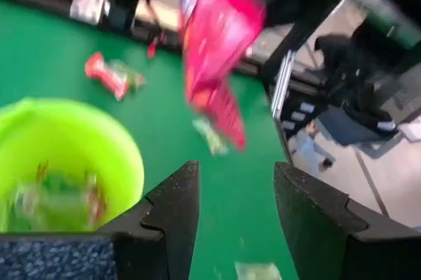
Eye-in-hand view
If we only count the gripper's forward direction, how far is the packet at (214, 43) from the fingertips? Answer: Around 0.022 metres.
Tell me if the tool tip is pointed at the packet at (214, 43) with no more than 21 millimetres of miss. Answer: Nope.
